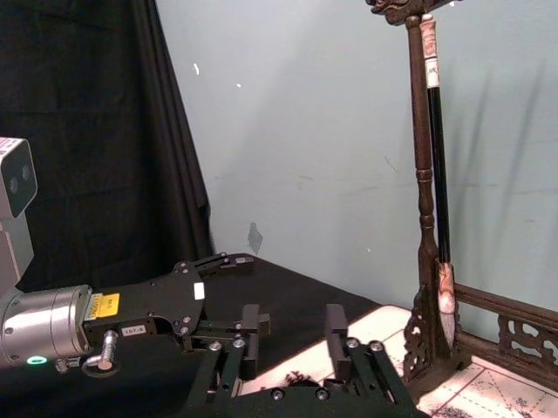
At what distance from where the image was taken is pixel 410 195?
0.429 m

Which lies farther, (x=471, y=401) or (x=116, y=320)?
(x=471, y=401)

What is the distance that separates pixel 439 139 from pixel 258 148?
471 mm

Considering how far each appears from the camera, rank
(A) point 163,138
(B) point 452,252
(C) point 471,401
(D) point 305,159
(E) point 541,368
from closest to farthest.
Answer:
(E) point 541,368, (C) point 471,401, (B) point 452,252, (D) point 305,159, (A) point 163,138

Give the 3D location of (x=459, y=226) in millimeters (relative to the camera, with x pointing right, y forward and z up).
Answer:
(204, 381, -20)

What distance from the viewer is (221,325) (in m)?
0.273

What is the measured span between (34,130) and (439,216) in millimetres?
822

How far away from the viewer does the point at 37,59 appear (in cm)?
73.3

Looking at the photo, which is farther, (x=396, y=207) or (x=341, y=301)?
(x=341, y=301)

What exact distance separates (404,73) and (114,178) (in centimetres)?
71.2

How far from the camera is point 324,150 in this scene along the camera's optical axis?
0.539 m

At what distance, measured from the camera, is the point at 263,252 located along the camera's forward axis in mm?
778

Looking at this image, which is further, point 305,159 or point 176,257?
point 176,257

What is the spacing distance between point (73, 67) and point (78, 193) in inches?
11.38

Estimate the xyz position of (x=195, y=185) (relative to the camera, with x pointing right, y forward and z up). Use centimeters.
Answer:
(-21.8, 92.1, 6.5)

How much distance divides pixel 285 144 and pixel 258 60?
0.163 m

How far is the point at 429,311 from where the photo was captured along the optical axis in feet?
1.004

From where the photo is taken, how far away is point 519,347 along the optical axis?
26.3 centimetres

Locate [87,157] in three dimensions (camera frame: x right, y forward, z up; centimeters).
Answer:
(-44.7, 80.4, 12.3)

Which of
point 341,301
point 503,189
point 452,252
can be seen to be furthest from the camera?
point 341,301

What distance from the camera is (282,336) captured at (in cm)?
46.2

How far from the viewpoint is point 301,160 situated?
593 millimetres

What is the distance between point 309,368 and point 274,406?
0.314 meters
